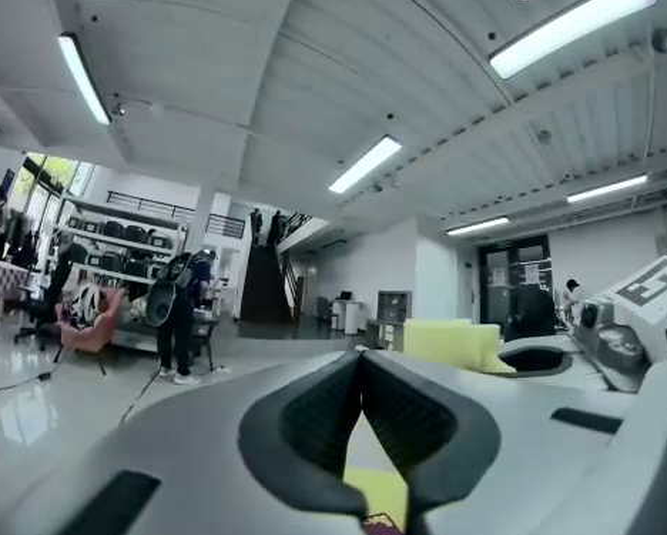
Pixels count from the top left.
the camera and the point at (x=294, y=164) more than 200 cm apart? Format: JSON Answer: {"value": true}
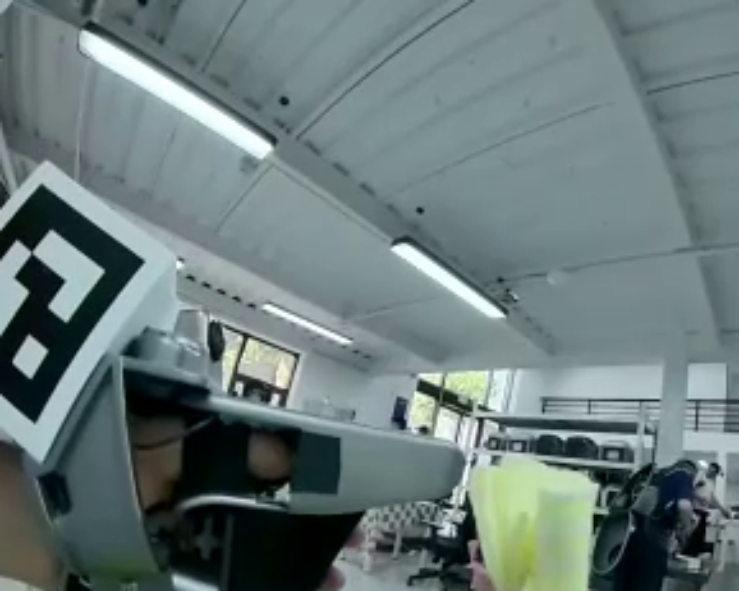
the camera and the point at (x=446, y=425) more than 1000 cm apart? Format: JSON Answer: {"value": false}
